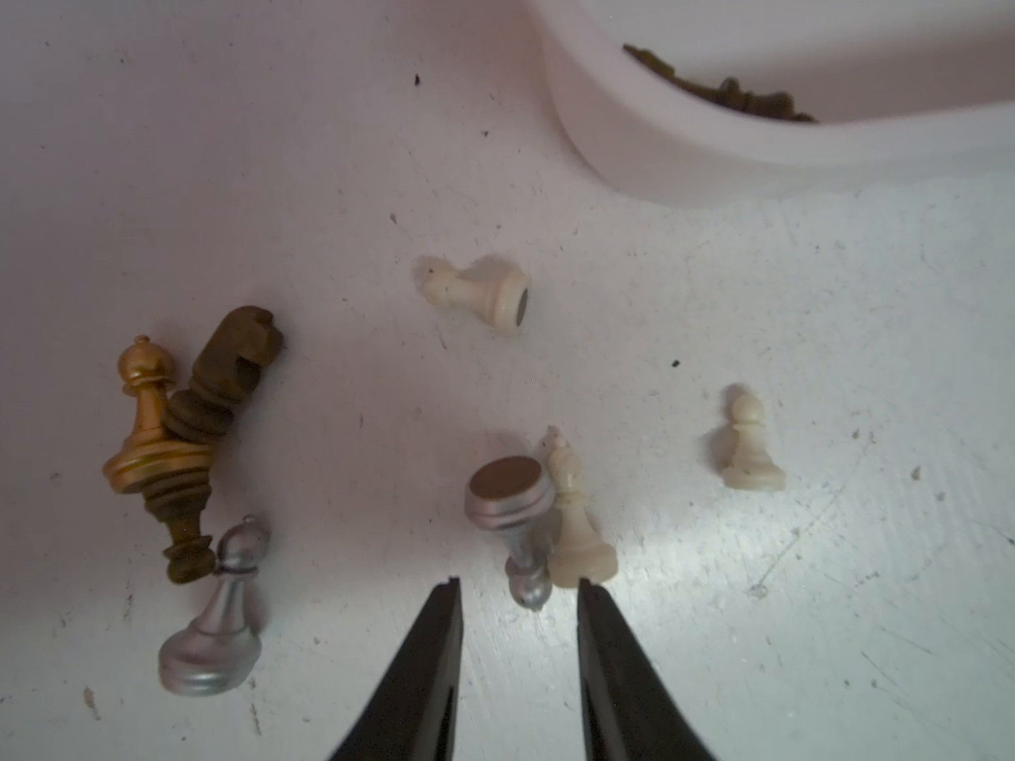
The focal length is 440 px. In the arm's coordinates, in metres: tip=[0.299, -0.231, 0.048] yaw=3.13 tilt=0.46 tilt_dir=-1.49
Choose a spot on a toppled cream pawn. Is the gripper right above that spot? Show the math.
Toppled cream pawn: at (475, 292)
Where the gripper would land: (519, 545)
Error right in the picture: about -0.013 m
Error up in the picture: about 0.069 m
Picture right, in the arm's axes = (cos(yaw), sin(yaw)) = (cos(3.13), sin(3.13)) = (-1.000, 0.012)
Picture up, in the arm's axes = (-sin(yaw), cos(yaw)) = (-0.012, -1.000)
Move = error right * picture right + error up * picture up = -0.013 * (-1.000, 0.012) + 0.069 * (-0.012, -1.000) = (0.012, -0.069) m
New position = tip + move = (0.299, -0.231) + (0.012, -0.069) = (0.311, -0.300) m
Length of the move = sqrt(0.012^2 + (-0.069)^2) = 0.070 m
Lined up (within 0.02 m)? 0.070 >= 0.02, so no
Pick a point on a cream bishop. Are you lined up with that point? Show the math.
Cream bishop: at (575, 519)
Where the gripper would land: (519, 545)
Error right in the picture: about 0.016 m
Error up in the picture: about 0.007 m
Picture right, in the arm's axes = (cos(yaw), sin(yaw)) = (cos(3.13), sin(3.13)) = (-1.000, 0.012)
Picture up, in the arm's axes = (-sin(yaw), cos(yaw)) = (-0.012, -1.000)
Move = error right * picture right + error up * picture up = 0.016 * (-1.000, 0.012) + 0.007 * (-0.012, -1.000) = (-0.016, -0.007) m
New position = tip + move = (0.299, -0.231) + (-0.016, -0.007) = (0.283, -0.238) m
Length of the move = sqrt((-0.016)^2 + (-0.007)^2) = 0.017 m
Lined up (within 0.02 m)? 0.017 < 0.02, so yes
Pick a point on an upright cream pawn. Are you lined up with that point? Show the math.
Upright cream pawn: at (749, 444)
Where the gripper would land: (519, 545)
Error right in the picture: about 0.065 m
Error up in the picture: about 0.029 m
Picture right, in the arm's axes = (cos(yaw), sin(yaw)) = (cos(3.13), sin(3.13)) = (-1.000, 0.012)
Picture up, in the arm's axes = (-sin(yaw), cos(yaw)) = (-0.012, -1.000)
Move = error right * picture right + error up * picture up = 0.065 * (-1.000, 0.012) + 0.029 * (-0.012, -1.000) = (-0.065, -0.028) m
New position = tip + move = (0.299, -0.231) + (-0.065, -0.028) = (0.234, -0.259) m
Length of the move = sqrt((-0.065)^2 + (-0.028)^2) = 0.071 m
Lined up (within 0.02 m)? 0.071 >= 0.02, so no
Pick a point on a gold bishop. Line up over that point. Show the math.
Gold bishop: at (140, 411)
Where the gripper would land: (519, 545)
Error right in the picture: about -0.108 m
Error up in the picture: about 0.038 m
Picture right, in the arm's axes = (cos(yaw), sin(yaw)) = (cos(3.13), sin(3.13)) = (-1.000, 0.012)
Picture up, in the arm's axes = (-sin(yaw), cos(yaw)) = (-0.012, -1.000)
Move = error right * picture right + error up * picture up = -0.108 * (-1.000, 0.012) + 0.038 * (-0.012, -1.000) = (0.108, -0.039) m
New position = tip + move = (0.299, -0.231) + (0.108, -0.039) = (0.407, -0.270) m
Length of the move = sqrt(0.108^2 + (-0.039)^2) = 0.115 m
Already lined up (within 0.02 m)? 0.115 >= 0.02, so no
